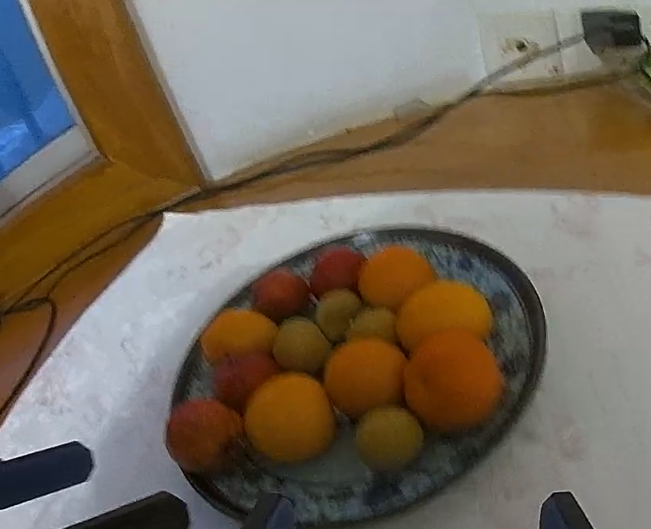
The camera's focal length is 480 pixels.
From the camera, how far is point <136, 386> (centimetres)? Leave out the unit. 27.2
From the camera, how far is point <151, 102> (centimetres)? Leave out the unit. 47.8
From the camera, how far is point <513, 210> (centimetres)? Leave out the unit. 28.8
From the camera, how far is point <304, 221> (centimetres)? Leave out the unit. 37.1
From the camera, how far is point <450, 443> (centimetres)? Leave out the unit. 15.9
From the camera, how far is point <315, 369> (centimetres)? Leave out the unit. 20.9
